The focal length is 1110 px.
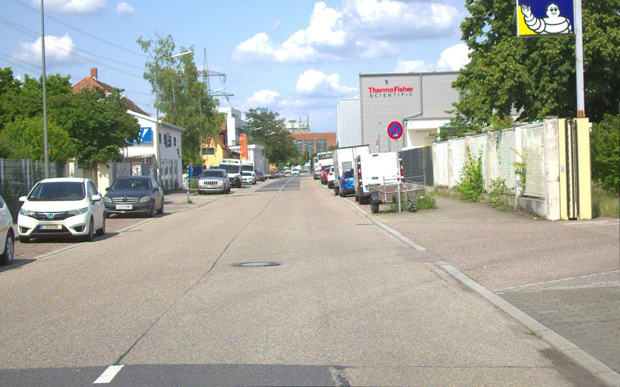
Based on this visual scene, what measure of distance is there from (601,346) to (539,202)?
66.2 ft

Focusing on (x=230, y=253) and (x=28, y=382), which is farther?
(x=230, y=253)

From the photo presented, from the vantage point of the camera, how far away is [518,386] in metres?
7.86

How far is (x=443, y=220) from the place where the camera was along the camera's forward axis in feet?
95.3

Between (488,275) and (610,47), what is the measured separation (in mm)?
38121

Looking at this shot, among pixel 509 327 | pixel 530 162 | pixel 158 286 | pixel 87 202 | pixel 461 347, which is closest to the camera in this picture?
pixel 461 347

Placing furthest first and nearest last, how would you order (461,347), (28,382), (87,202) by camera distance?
(87,202) > (461,347) > (28,382)

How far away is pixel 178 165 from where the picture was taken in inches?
3003

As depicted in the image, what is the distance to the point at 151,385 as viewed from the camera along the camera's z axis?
7.84 meters

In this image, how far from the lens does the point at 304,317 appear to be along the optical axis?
37.3 feet

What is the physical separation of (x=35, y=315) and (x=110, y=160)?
40374 millimetres

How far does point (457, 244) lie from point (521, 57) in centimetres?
3296

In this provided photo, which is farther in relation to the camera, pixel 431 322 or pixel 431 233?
pixel 431 233

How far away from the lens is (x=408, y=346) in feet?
31.4

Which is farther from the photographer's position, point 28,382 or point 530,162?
point 530,162

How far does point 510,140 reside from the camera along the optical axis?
33966 millimetres

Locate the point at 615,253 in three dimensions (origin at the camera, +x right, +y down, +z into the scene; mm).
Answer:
(4839, 1002, 17387)

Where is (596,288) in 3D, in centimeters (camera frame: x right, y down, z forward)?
(344, 117, 1320)

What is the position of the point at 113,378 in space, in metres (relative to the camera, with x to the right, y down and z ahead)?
(-1.43, 1.39, 8.17)

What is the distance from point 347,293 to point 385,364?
15.8 feet

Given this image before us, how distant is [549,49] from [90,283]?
40.2 metres

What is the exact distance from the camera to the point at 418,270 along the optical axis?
1633 centimetres

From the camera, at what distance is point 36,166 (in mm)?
36367
